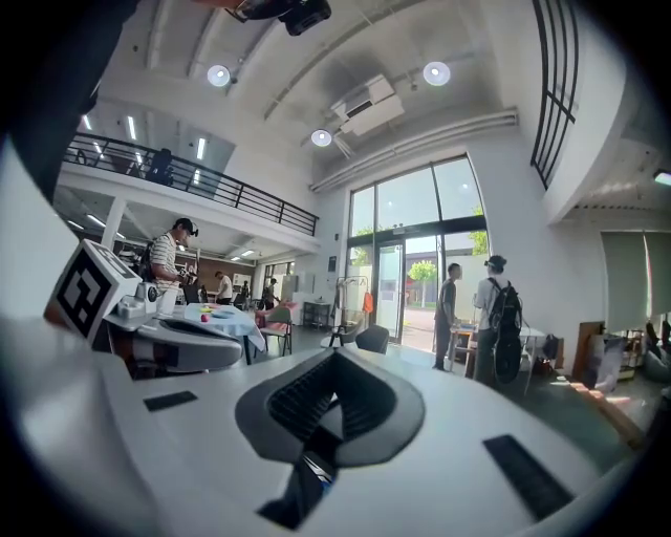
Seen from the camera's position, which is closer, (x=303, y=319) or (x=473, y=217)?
(x=473, y=217)

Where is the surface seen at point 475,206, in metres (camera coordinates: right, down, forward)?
(3.028, -1.389, 2.685)

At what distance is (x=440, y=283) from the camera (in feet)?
10.055

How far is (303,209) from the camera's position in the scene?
17.072 feet

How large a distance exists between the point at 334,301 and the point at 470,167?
5.084 metres

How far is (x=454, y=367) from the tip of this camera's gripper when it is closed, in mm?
3208

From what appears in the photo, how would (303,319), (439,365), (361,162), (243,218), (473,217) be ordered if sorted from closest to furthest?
(439,365)
(473,217)
(243,218)
(361,162)
(303,319)

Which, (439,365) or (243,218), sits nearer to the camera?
(439,365)

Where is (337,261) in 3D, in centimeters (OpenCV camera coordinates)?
(-2.3, -22.4, 475.2)

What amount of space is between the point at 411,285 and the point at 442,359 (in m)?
1.906

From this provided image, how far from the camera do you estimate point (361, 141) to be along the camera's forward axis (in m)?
4.337

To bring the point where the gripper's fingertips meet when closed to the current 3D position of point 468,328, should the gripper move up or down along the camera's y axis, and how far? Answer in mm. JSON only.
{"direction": "down", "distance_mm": 876}

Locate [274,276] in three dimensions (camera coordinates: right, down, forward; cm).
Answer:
(-241.3, 27.6, 573.0)

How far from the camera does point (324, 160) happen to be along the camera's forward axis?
5.309 meters

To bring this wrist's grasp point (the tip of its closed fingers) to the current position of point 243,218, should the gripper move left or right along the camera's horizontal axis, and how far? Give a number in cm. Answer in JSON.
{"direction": "left", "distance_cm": 229.3}

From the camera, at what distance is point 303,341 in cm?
342.0

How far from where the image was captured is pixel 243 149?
3609 mm

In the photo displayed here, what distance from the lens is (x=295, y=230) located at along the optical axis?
14.929 feet

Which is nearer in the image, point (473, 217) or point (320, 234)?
point (473, 217)

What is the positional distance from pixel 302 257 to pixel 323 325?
8.694ft

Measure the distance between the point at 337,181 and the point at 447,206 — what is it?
3554 millimetres

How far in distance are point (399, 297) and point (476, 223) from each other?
2400mm

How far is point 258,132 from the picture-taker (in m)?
3.767

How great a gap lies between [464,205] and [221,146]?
22.984 feet

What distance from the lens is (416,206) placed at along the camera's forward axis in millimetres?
3652

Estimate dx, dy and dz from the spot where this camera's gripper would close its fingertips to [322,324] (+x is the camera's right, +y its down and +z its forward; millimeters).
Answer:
(-467, 1651, 4563)

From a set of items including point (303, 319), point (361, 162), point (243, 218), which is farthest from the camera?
point (303, 319)
